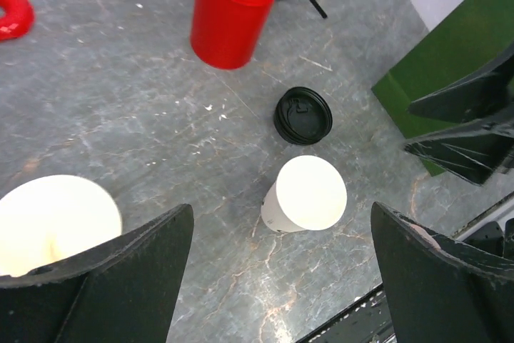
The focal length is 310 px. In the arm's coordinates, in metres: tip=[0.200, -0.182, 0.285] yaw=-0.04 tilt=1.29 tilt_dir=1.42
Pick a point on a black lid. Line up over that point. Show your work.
Black lid: pixel (303, 116)
Spot straight below the gripper: (208, 265)
Offset right in the picture ≈ 0.128 m
Offset up in the picture ≈ 0.229 m
Picture right, in the arm's axes = (cos(yaw), sin(yaw)) = (cos(-0.04), sin(-0.04)) = (0.999, -0.040)
Picture up, in the arm's axes = (-sin(yaw), cos(yaw)) = (0.040, 0.999)
Move = offset right × picture right + offset up × picture up = 0.128 × (0.999, -0.040) + 0.229 × (0.040, 0.999) = (0.137, 0.224) m
New position = tip + move = (0.200, -0.182) + (0.137, 0.224) = (0.337, 0.042) m
Length of the move = √(0.137² + 0.224²) = 0.263 m
Lined up to begin with (within 0.02 m)? 0.263 ≥ 0.02, so no
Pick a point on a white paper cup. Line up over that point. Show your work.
White paper cup: pixel (305, 198)
Spot straight below the gripper: (208, 265)
Offset right in the picture ≈ 0.094 m
Offset up in the picture ≈ 0.068 m
Picture right, in the arm's axes = (cos(yaw), sin(yaw)) = (cos(-0.04), sin(-0.04)) = (0.999, -0.040)
Picture up, in the arm's axes = (-sin(yaw), cos(yaw)) = (0.040, 0.999)
Move = offset right × picture right + offset up × picture up = 0.094 × (0.999, -0.040) + 0.068 × (0.040, 0.999) = (0.097, 0.064) m
New position = tip + move = (0.200, -0.182) + (0.097, 0.064) = (0.297, -0.118) m
Length of the move = √(0.097² + 0.064²) = 0.116 m
Lined up to begin with (within 0.02 m)? 0.116 ≥ 0.02, so no
